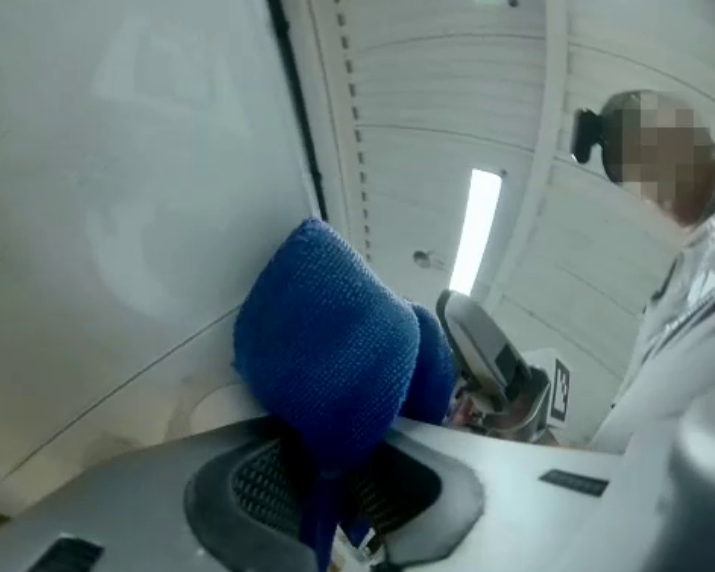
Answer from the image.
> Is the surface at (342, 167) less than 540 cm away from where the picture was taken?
yes
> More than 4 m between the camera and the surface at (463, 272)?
no
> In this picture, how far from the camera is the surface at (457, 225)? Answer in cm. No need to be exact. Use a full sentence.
Relative to the camera, the surface at (457, 225) sits at a depth of 206 cm.
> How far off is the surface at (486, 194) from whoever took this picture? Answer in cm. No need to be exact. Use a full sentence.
In camera coordinates, the surface at (486, 194) has a depth of 136 cm.
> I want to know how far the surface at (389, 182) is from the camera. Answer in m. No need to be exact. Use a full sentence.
Looking through the camera, the surface at (389, 182) is about 2.38 m away.
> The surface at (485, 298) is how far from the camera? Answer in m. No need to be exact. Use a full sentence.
From the lens, the surface at (485, 298) is about 2.22 m away.
